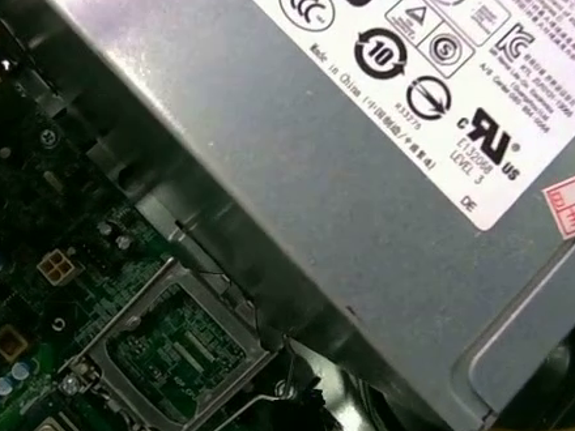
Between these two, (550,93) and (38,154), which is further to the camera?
(38,154)

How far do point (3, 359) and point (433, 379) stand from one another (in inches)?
6.75

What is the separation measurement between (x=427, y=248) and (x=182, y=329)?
5.82 inches

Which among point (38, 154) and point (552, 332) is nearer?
point (552, 332)

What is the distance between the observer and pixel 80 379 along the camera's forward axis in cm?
18.3

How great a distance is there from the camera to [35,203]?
0.192 meters

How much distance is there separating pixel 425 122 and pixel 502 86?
0.012 meters

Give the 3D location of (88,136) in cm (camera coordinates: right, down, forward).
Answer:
(-7.9, -3.1, 20.2)

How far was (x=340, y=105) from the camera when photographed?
0.064 m

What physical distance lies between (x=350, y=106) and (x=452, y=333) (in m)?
0.030

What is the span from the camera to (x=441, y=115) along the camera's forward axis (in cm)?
6.6

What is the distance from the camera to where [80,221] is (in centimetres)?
19.3

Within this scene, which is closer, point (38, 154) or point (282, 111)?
point (282, 111)

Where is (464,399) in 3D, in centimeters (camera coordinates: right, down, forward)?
(2.1, 2.2, 6.2)

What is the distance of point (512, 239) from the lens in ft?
0.215

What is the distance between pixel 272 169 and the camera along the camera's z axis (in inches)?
2.44

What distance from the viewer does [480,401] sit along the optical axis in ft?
0.203

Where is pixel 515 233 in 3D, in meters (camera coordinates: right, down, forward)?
(0.028, 0.002, 0.066)

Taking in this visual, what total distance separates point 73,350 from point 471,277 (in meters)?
0.164

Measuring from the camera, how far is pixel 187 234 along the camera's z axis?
0.203 m

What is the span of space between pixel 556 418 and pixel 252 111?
216 millimetres
